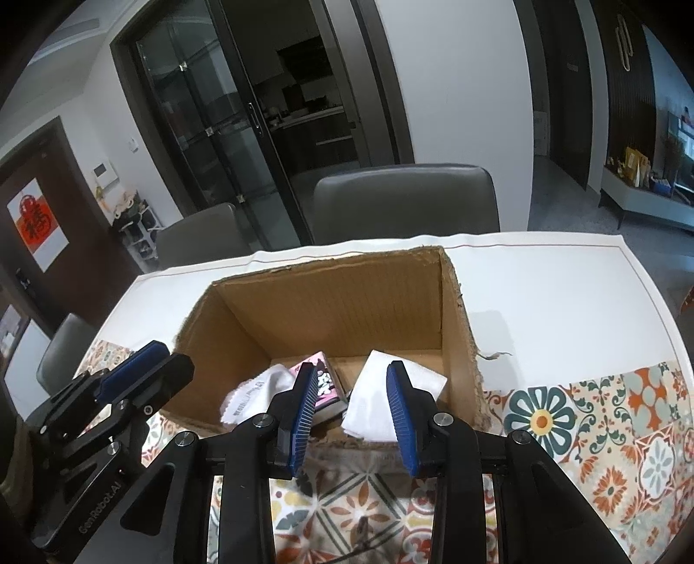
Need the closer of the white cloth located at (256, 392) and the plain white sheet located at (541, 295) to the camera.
The white cloth
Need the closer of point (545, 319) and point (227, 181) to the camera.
Point (545, 319)
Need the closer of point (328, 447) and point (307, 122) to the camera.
Point (328, 447)
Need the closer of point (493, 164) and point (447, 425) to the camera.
Point (447, 425)
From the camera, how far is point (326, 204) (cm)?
52.1 centimeters
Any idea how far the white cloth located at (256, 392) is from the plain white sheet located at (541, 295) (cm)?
37.5 centimeters
